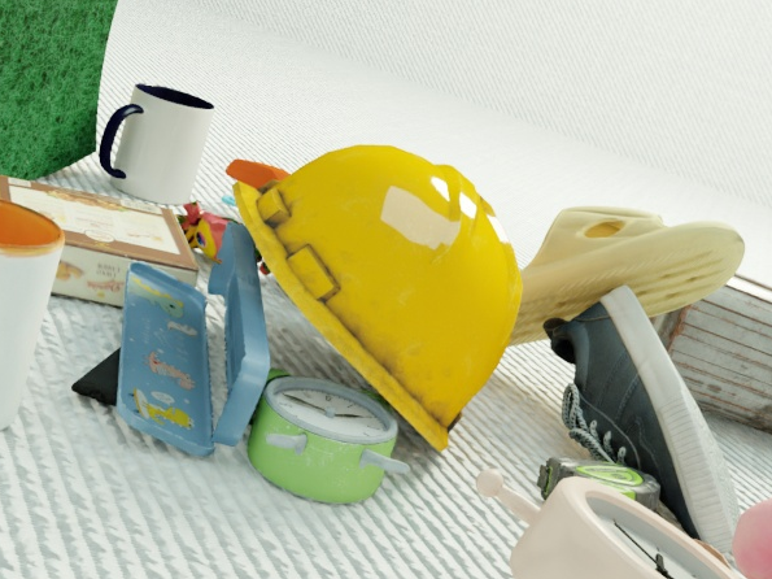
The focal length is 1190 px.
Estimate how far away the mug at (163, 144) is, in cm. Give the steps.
Edges: (167, 87), (138, 198)
Actual size across the view ≈ 10.9 cm
Size in pixels = √((167 - 138)² + (198 - 87)²) = 115 px
Depth = focal length · actual size / size in pixels = 1190 · 10.9 / 115 = 112.8 cm
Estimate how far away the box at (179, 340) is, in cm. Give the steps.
Edges: (229, 224), (211, 453)
Actual size across the view ≈ 14.1 cm
Size in pixels = √((229 - 211)² + (453 - 224)²) = 230 px
Depth = focal length · actual size / size in pixels = 1190 · 14.1 / 230 = 73.0 cm
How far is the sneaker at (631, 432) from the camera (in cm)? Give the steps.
Edges: (587, 307), (726, 554)
Actual size across the view ≈ 19.6 cm
Size in pixels = √((726 - 587)² + (554 - 307)²) = 283 px
Depth = focal length · actual size / size in pixels = 1190 · 19.6 / 283 = 82.4 cm
